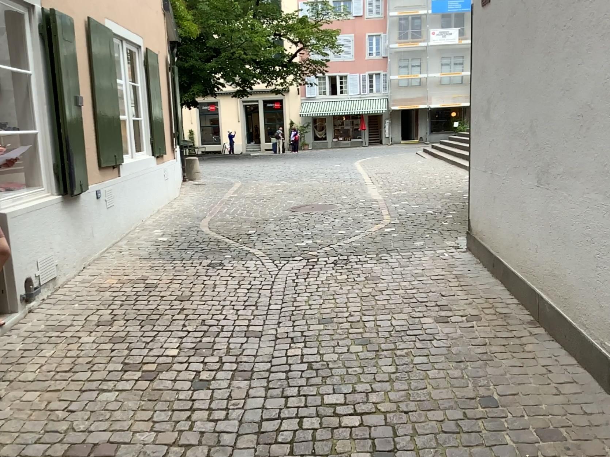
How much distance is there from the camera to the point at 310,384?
3.07 metres

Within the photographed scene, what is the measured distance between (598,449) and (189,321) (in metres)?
2.63

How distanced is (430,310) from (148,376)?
190 cm

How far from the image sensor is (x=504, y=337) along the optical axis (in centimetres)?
344

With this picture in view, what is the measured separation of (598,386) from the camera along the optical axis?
280 cm

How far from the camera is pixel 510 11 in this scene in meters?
3.92

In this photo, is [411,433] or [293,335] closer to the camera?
[411,433]

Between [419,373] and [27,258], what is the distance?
3.02 m

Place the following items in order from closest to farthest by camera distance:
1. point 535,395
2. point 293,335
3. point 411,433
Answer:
point 411,433
point 535,395
point 293,335

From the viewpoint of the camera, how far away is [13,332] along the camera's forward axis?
12.6 ft

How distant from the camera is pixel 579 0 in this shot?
9.39ft

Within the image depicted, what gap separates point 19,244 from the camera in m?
4.33

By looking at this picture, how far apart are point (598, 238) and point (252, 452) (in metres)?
1.85

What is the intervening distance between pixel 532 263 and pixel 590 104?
1158 mm

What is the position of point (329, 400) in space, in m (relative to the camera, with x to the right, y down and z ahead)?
(0.12, 0.85, 2.88)

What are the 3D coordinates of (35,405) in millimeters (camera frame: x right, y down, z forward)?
(-1334, 881, 2903)

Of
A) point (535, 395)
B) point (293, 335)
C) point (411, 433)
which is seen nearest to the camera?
point (411, 433)

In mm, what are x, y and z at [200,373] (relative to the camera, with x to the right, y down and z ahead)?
(-583, 808, 3268)

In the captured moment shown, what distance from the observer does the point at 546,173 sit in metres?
3.32

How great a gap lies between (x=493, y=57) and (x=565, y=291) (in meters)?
2.02

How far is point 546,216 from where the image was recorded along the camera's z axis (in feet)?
11.0

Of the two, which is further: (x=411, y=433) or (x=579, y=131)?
(x=579, y=131)
